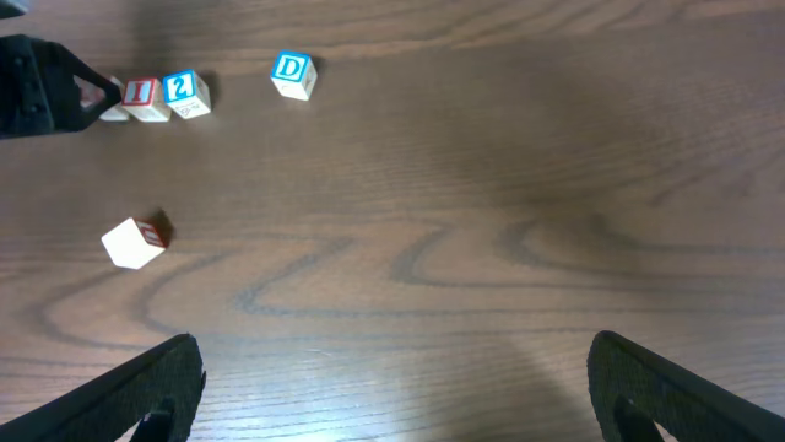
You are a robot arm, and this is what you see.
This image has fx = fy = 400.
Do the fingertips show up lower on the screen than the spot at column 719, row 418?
No.

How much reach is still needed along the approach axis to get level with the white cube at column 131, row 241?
224 millimetres ahead.

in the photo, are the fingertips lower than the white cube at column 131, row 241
Yes.

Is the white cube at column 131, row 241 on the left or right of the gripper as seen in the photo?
Pretty sure it's left.

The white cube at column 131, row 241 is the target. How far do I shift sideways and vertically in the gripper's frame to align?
Go 220 millimetres left and 86 millimetres down.

